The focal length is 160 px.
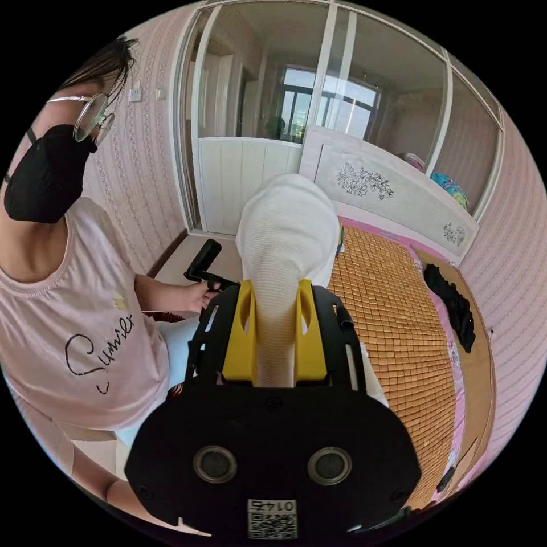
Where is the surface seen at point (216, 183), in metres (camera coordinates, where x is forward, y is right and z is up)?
(1.163, -0.503, 0.811)

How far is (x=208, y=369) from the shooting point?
59 millimetres

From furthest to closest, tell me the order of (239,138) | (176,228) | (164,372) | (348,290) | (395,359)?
(176,228)
(239,138)
(348,290)
(395,359)
(164,372)

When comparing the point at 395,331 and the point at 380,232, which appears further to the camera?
the point at 380,232

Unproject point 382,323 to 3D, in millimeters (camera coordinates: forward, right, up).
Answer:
(544, 422, -173)

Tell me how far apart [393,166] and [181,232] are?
1.926 meters

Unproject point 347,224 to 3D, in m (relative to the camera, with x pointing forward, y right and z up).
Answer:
(0.998, 0.486, 0.376)

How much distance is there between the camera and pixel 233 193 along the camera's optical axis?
122.5cm

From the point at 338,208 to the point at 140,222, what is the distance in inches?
55.56

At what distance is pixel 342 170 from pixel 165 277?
1.588 metres

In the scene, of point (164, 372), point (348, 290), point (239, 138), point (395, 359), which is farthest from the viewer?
point (239, 138)

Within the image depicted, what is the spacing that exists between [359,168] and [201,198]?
4.279 ft

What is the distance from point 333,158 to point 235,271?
1.123m

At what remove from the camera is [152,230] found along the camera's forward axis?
1.012 m

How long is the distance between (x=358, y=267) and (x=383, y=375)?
0.499 m

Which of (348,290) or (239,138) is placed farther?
(239,138)

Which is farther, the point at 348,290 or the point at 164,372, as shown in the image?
the point at 348,290

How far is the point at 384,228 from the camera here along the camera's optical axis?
1061mm

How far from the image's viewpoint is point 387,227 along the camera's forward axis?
104.8cm

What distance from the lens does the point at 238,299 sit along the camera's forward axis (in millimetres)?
96

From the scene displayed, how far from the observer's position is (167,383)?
364 millimetres

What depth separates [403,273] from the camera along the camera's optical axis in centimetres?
78.0

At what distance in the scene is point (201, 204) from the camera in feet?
4.340
